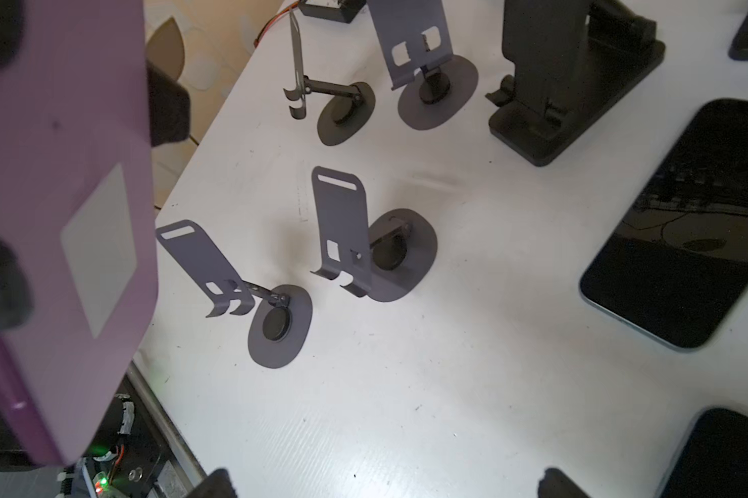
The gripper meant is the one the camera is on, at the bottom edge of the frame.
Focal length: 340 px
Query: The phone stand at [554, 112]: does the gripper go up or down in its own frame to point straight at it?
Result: up
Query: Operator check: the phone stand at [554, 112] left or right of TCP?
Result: right
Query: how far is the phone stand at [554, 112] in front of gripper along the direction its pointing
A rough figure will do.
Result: 0.21 m
